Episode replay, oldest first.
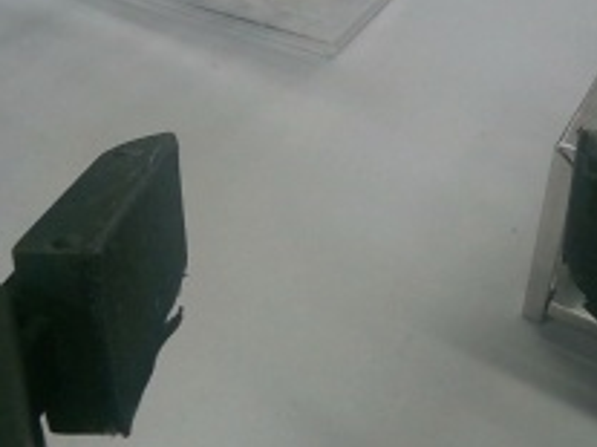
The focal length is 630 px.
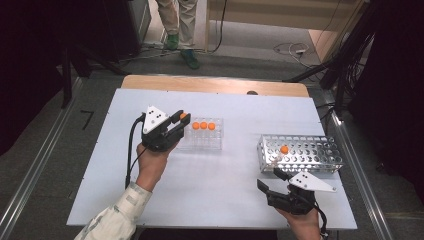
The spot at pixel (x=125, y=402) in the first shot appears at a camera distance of 7.9 cm.
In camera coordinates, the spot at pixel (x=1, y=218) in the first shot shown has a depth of 24.8 cm.
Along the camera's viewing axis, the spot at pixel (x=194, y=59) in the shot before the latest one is 29.5 cm out.
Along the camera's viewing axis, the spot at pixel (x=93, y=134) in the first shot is 27.1 cm out.
